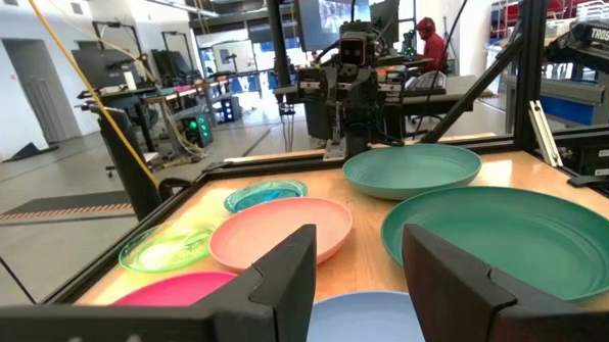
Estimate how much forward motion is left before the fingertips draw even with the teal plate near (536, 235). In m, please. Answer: 0.269 m forward.
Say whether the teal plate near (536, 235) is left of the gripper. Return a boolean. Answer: false
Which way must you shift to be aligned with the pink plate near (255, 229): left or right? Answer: The answer is left.
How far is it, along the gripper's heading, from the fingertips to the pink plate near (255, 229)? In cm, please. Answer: 36.6 cm or so.
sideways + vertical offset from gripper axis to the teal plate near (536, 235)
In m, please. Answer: It's 0.246 m right and 0.141 m down in the gripper's frame.
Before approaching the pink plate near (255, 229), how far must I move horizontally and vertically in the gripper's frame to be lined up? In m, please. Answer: Move 0.127 m left and 0.182 m down.
